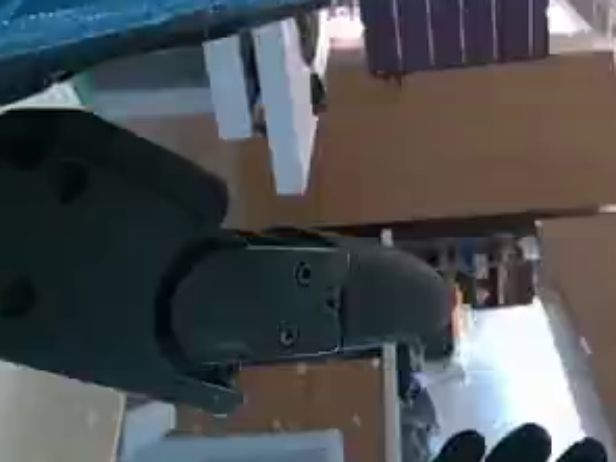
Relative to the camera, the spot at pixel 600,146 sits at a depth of 350 cm.
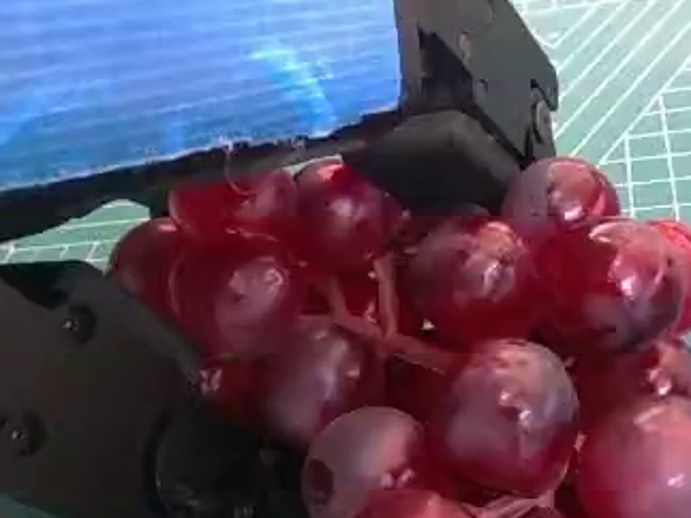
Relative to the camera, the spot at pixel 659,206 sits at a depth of 19 cm.
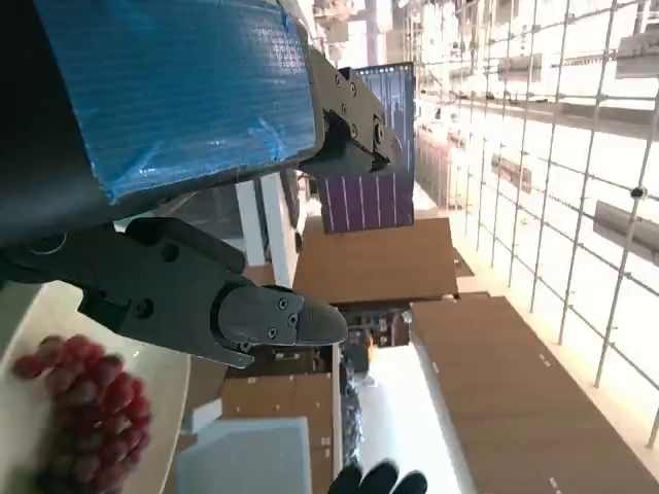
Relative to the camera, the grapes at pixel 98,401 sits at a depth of 29 cm.
